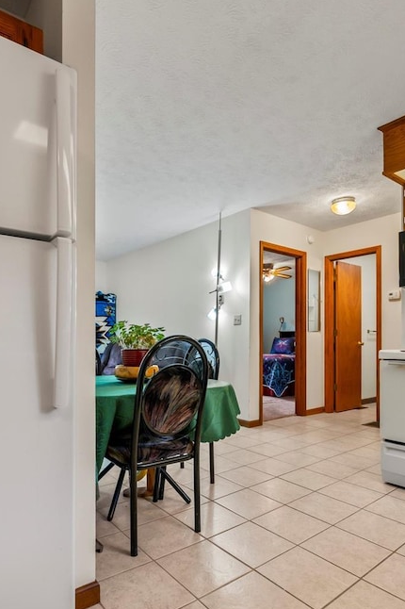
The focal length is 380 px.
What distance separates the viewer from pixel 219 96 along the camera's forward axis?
2491mm

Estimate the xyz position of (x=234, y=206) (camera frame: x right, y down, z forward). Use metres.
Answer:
(0.36, -1.09, 4.44)

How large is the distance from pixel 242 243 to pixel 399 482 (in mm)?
2869

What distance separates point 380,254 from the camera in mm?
4764

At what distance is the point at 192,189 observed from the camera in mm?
3963

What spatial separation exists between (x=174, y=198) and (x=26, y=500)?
3.65m

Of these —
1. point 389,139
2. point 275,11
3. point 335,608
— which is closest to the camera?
point 335,608

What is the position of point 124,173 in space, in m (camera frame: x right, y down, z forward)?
(-0.73, -1.20, 3.61)

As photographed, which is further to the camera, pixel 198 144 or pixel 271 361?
pixel 271 361

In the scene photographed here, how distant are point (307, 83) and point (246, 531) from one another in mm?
2565

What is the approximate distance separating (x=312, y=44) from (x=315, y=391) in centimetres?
405

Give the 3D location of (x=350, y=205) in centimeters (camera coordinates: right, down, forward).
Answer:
(155, -102, 413)

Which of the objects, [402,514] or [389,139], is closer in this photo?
[402,514]

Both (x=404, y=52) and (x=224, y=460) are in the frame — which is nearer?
(x=404, y=52)

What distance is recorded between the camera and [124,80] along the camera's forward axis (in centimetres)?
233

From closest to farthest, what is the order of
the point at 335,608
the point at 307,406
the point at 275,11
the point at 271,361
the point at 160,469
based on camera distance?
the point at 335,608, the point at 275,11, the point at 160,469, the point at 307,406, the point at 271,361

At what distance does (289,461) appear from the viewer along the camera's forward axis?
3.11m

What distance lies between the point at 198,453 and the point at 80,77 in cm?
177

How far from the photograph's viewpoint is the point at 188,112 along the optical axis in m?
2.66

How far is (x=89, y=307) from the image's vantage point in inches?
56.3

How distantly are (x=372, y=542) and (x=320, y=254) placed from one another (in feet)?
13.2

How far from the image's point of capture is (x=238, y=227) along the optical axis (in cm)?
460

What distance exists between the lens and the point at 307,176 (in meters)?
3.64
